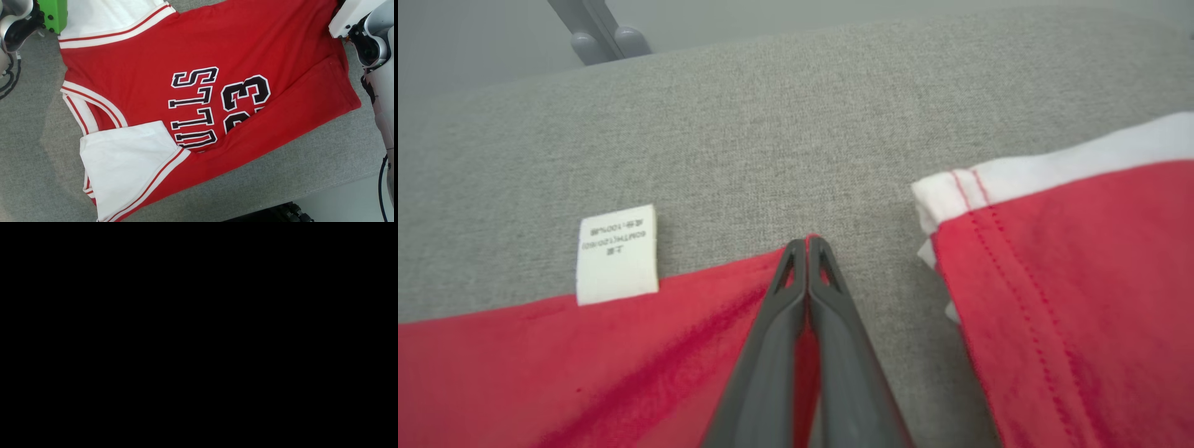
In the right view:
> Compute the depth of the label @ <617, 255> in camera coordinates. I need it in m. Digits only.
0.108
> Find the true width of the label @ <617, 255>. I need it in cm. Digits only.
3.0
